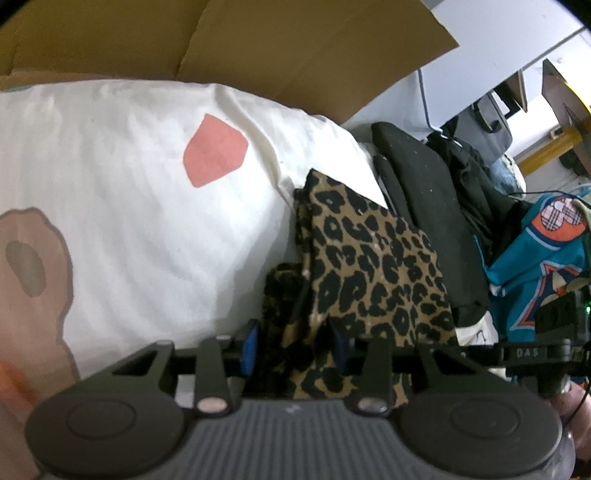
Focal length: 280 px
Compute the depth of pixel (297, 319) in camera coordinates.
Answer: 141 millimetres.
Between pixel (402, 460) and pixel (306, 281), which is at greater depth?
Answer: Pixel (306, 281).
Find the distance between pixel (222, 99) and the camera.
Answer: 196 millimetres.
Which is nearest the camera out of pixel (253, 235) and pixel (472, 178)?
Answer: Pixel (253, 235).
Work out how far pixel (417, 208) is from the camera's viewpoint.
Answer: 338 millimetres.
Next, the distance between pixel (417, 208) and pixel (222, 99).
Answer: 275 millimetres.
